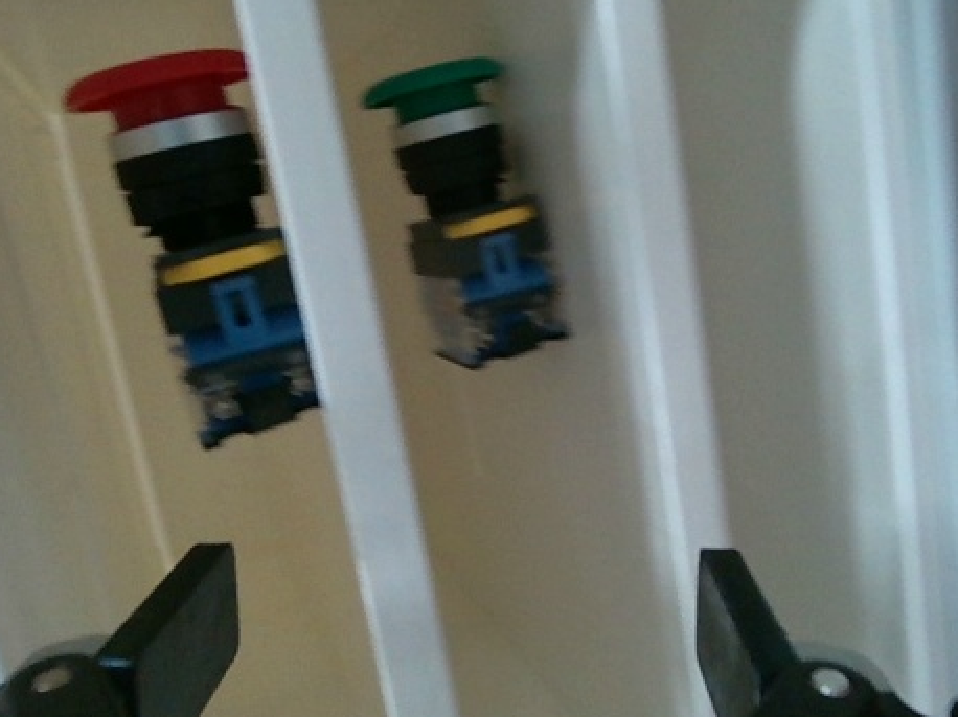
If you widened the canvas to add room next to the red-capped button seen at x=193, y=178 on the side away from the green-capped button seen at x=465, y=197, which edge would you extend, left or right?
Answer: Left.
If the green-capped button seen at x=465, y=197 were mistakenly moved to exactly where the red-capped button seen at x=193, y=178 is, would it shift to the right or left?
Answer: Left.
